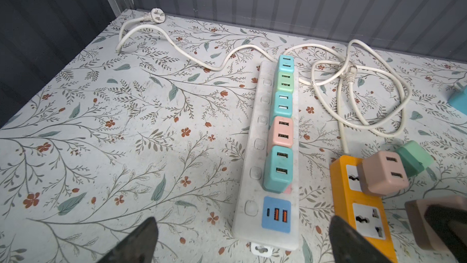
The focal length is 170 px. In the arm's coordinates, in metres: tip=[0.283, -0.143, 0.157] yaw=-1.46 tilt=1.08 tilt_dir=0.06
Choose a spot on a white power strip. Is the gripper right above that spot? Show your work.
White power strip: at (248, 231)
Spot straight below the gripper: (232, 241)
Offset right in the image: about 0.017 m
Offset up in the image: about 0.008 m
Image right, in the arm's axes = (cos(yaw), sin(yaw)) = (cos(-1.46), sin(-1.46)) = (0.111, -0.994)
Image up, in the arm's axes = (-sin(yaw), cos(yaw)) = (0.994, 0.111)
Move = offset right * image right + offset up * image up = 0.017 * (0.111, -0.994) + 0.008 * (0.994, 0.111) = (0.010, -0.016) m
New position = tip + move = (0.283, -0.143) + (0.010, -0.016) = (0.293, -0.159) m
Distance to move = sqrt(0.010^2 + (-0.016)^2) = 0.019 m
Lined up (within 0.02 m)? 0.019 < 0.02, so yes
